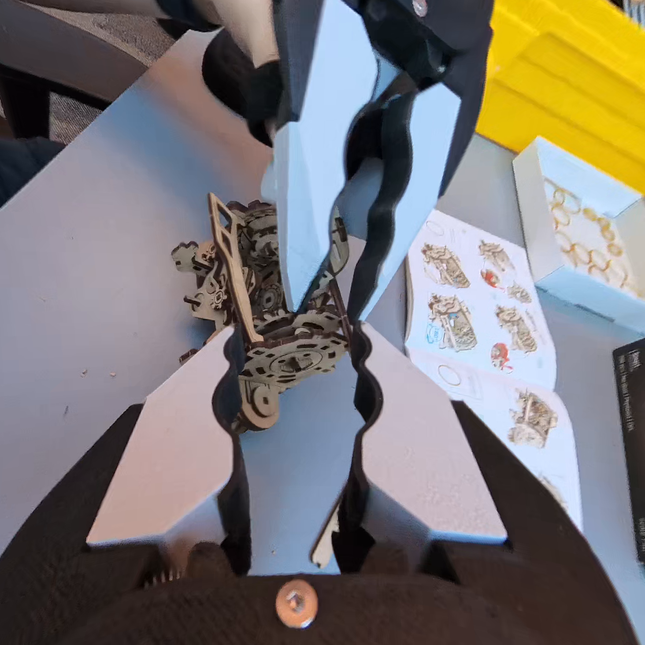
- For this image, determine the depth of the point at [387, 17]. [centimetres] Return JSON.
- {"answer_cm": 14.1}
- For this image, is the camera closer to the point at [413, 312] or not, when compared with the point at [8, 362]? Return JSON.
- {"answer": false}
- Guess how far the point at [108, 453] is from the lens. [centimetres] Return JSON.
- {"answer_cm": 7.3}
- closer one? the point at [109, 540] / the point at [346, 320]
Return JSON.
- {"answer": "point at [109, 540]"}
- Given 9 centimeters, is the point at [183, 250] nearer the camera than that? Return JSON.
- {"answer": false}
- Any idea how far the point at [413, 312] is from the point at [183, 250]? [centimetres] Return JSON.
- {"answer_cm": 16.4}
